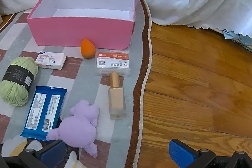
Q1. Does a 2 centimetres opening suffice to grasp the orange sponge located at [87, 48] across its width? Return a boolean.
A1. false

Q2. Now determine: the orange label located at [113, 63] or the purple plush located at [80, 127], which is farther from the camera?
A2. The orange label is the more distant one.

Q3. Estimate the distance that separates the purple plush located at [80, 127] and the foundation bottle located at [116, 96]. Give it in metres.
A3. roughly 0.106 metres

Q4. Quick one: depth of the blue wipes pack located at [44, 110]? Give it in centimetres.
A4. Its depth is about 34.2 centimetres.

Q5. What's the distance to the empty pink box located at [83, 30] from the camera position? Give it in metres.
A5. Approximately 0.353 metres.

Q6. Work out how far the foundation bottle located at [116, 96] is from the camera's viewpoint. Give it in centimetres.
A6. 36.7 centimetres or so.

